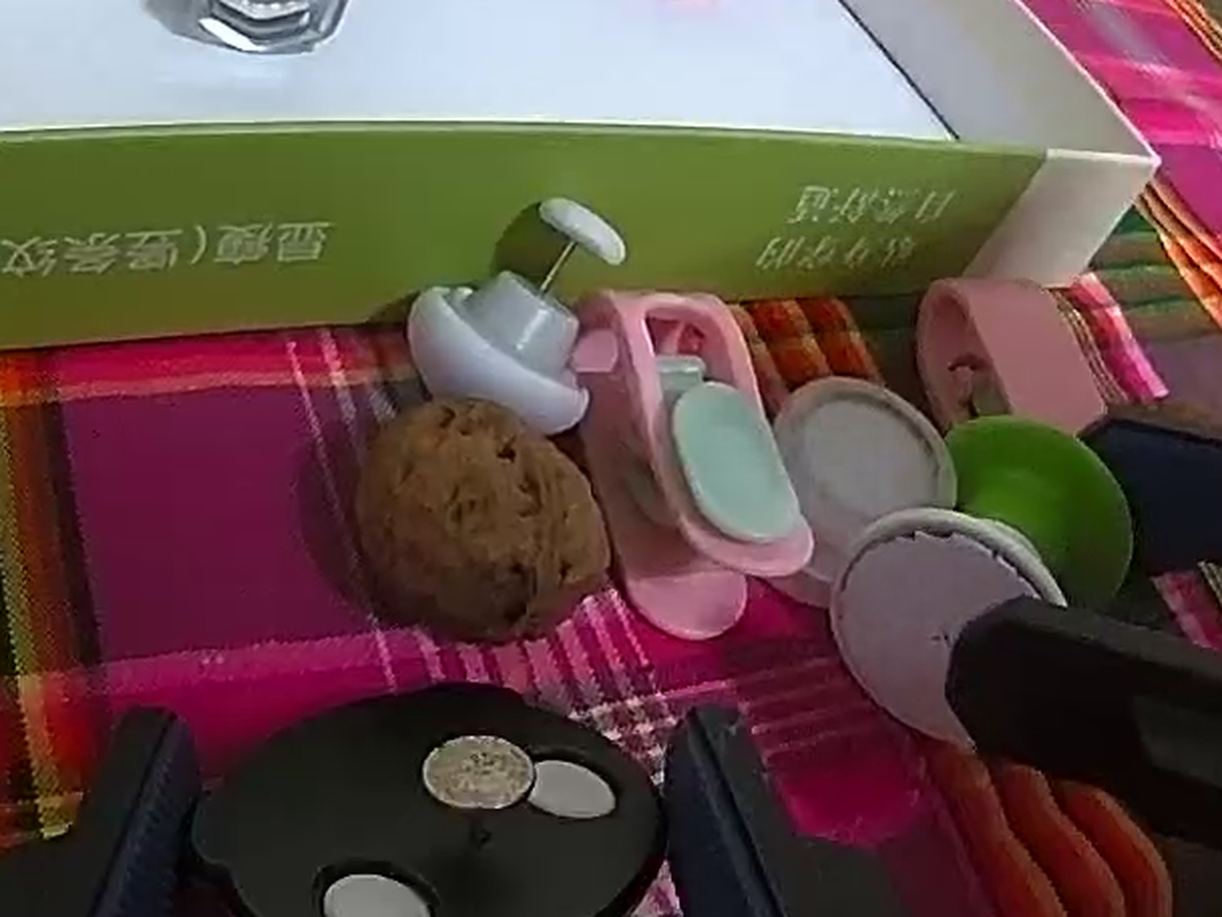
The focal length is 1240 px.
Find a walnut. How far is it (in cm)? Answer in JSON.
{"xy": [479, 511], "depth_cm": 13.3}
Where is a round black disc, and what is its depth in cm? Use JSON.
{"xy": [431, 833], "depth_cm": 10.5}
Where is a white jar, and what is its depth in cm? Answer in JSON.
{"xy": [865, 441], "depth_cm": 15.8}
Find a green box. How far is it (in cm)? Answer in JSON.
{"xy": [71, 260], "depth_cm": 14.3}
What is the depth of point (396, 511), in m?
0.134
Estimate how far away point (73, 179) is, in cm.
13.4
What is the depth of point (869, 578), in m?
0.138
